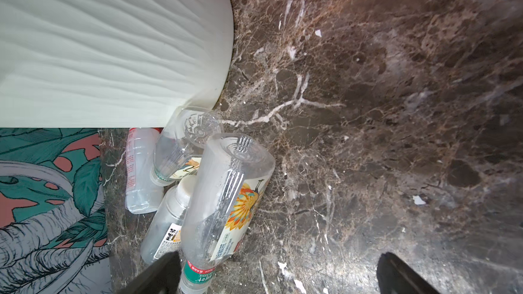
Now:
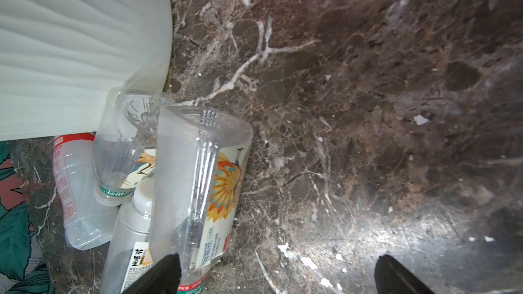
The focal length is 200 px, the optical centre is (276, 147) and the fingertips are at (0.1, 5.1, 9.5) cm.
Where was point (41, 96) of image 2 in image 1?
[133, 107]
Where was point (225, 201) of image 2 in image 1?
[242, 216]
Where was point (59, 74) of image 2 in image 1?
[147, 93]
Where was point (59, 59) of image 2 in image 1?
[146, 84]
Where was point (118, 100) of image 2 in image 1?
[180, 113]
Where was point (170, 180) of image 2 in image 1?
[205, 190]
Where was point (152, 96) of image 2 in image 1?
[205, 113]
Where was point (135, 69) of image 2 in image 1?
[197, 91]
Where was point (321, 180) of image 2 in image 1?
[324, 221]
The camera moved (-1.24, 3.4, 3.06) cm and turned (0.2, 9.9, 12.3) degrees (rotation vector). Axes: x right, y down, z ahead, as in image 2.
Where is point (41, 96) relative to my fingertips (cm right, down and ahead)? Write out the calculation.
Same point in image 1: (133, 107)
Lens distortion: small
Without the rotation = (133, 107) rotated by (-0.2, -9.9, -12.3) degrees = (67, 142)
Shift in y = 142 - 96 = 46 px
Pixels from centre = 142 - 147 = -5 px
Depth = (focal length * move down - pixels from centre * move ahead) / shift = (200 * 3.4 - (-5) * 3.06) / 46 = (680 - (-15.3)) / 46 = 695.3 / 46 = 15.1 cm
Right of the camera ≈ -17.9 cm
Down from the camera ≈ -3.6 cm
Offset = (right, down, depth) - fingertips = (-17.9, -3.6, 15.1) - (0.1, 5.1, 9.5) = (-18.0, -8.7, 5.6) cm
Between the fingers? no
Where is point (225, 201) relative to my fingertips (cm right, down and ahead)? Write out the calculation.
Same point in image 1: (242, 216)
Lens distortion: small
Without the rotation = (242, 216) rotated by (-0.2, -9.9, -12.3) degrees = (222, 229)
Shift in y = 229 - 201 = 28 px
Pixels from centre = 229 - 147 = 82 px
Depth = (focal length * move down - pixels from centre * move ahead) / shift = (200 * 3.4 - 82 * 3.06) / 28 = (680 - 250.92) / 28 = 429.08 / 28 = 15.3 cm
Right of the camera ≈ -3.9 cm
Down from the camera ≈ 3.8 cm
Offset = (right, down, depth) - fingertips = (-3.9, 3.8, 15.3) - (0.1, 5.1, 9.5) = (-4.0, -1.3, 5.8) cm
Between the fingers? no
